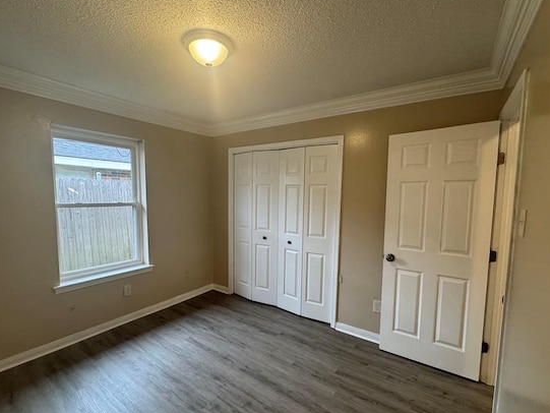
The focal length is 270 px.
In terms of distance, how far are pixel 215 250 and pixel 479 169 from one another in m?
3.24

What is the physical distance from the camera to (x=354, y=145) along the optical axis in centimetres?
274

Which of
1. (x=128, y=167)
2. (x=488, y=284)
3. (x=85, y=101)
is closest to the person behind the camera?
(x=488, y=284)

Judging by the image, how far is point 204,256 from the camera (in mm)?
3842

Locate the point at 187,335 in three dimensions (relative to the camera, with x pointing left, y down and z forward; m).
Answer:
(0.90, 1.33, 2.65)

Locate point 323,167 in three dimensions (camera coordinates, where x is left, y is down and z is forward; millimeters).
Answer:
(-532, -418, 2955)

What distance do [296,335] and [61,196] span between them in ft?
8.77

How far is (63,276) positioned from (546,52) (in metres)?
3.67

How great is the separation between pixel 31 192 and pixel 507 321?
3446mm

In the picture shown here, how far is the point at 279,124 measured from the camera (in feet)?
10.7

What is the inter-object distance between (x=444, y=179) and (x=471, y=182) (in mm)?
174

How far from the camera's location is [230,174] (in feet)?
12.2

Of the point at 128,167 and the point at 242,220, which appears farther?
the point at 242,220

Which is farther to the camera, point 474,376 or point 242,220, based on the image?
point 242,220

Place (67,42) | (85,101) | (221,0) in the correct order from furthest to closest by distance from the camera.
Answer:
(85,101) > (67,42) > (221,0)

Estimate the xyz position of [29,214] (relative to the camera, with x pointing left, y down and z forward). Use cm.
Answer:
(208, 7, 222)

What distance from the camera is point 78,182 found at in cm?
262

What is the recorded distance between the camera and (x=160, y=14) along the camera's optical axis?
148 cm

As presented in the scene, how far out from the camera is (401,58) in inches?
77.3

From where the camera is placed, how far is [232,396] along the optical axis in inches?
72.5

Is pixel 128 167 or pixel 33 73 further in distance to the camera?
pixel 128 167

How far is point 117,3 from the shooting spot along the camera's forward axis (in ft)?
4.59

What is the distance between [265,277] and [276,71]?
2404 millimetres
